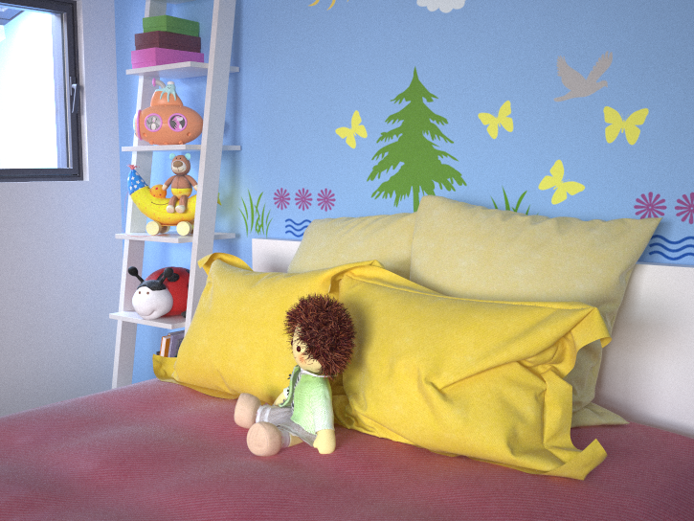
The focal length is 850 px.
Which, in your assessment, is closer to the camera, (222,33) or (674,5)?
(674,5)

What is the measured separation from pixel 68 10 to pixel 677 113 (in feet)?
7.40

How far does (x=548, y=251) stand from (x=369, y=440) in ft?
2.02

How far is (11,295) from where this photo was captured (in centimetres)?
305

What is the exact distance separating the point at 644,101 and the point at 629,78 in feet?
0.24

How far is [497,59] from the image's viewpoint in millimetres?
2350

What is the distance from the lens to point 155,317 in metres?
2.82

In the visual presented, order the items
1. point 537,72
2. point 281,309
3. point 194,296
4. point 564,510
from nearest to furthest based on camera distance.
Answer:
point 564,510 → point 281,309 → point 537,72 → point 194,296

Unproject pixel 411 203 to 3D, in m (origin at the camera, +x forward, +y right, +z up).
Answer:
(2.56, 0.19, 0.17)

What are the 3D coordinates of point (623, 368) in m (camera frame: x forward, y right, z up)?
(2.12, 0.68, -0.26)

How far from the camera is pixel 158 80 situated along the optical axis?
2897 mm

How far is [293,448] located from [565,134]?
1109mm

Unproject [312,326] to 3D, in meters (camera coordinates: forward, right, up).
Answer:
(1.75, -0.07, -0.14)

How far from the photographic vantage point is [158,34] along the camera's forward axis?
2875mm

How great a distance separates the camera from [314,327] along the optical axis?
5.69 feet

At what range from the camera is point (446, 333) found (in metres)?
1.73

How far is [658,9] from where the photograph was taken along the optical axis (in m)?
2.09

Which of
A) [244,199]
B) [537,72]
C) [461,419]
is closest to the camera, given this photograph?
[461,419]

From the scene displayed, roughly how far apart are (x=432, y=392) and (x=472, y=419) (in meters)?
0.09

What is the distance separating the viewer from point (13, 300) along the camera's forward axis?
10.0ft

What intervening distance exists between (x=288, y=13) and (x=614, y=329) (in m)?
1.45

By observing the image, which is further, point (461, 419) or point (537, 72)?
point (537, 72)
